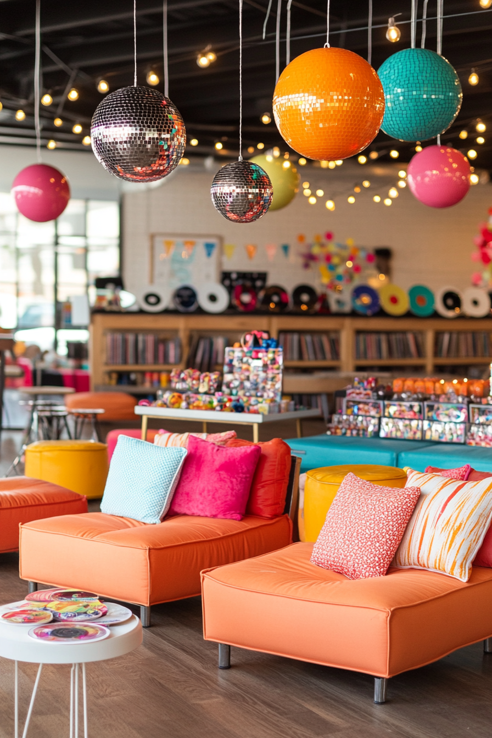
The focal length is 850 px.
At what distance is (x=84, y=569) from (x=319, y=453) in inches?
87.9

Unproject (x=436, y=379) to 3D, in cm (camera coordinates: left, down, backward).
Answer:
(-151, 8, -676)

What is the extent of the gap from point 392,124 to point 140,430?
3495 millimetres

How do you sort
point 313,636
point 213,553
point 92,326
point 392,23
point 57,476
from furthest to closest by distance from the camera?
point 92,326
point 57,476
point 392,23
point 213,553
point 313,636

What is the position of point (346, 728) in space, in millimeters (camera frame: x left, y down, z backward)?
(-344, 1233, -2920)

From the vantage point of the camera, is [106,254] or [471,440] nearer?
[471,440]

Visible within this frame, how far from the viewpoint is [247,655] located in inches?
142

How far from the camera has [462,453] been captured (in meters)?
5.46

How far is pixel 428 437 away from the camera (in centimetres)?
617

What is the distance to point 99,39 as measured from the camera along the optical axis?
7.95m

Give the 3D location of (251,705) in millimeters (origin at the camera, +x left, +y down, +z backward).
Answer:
(-21, 1226, -3102)

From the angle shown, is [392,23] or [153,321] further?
[153,321]

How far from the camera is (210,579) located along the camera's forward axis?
3479mm

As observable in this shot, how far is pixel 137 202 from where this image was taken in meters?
12.7

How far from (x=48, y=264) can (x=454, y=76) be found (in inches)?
382

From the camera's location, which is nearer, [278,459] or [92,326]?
[278,459]

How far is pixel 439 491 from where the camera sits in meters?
3.60

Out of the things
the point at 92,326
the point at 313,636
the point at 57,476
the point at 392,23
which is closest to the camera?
the point at 313,636

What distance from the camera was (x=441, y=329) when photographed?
505 inches

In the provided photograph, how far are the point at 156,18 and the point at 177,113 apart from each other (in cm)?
432

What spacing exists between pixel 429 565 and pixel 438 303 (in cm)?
972

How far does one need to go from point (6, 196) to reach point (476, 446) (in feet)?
30.5

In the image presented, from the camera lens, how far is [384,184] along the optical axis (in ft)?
41.8
